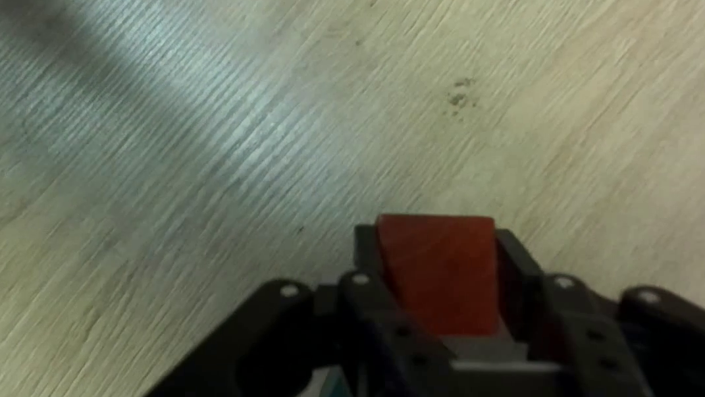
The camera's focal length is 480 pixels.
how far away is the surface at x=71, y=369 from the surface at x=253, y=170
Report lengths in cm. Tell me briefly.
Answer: Just about 13.8 cm.
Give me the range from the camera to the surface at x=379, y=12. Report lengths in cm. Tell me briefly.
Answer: Approximately 27.0 cm.
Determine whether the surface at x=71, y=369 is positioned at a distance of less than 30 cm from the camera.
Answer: yes
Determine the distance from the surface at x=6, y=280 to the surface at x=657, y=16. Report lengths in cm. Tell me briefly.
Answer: The distance is about 37.7 cm.
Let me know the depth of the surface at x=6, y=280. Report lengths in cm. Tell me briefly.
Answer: 24.3 cm.
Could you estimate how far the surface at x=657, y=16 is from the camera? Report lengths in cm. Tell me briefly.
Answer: Depth: 27.7 cm.
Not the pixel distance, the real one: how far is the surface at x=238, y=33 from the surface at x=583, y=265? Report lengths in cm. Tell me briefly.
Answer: About 22.3 cm apart.
